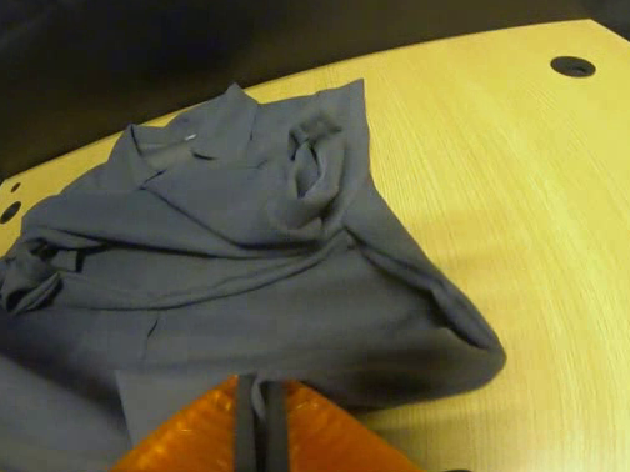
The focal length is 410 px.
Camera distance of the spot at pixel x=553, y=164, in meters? 0.291
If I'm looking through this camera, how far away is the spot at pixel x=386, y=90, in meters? 0.433
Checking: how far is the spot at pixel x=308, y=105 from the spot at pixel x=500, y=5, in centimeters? 30.9
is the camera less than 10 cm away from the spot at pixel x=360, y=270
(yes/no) no
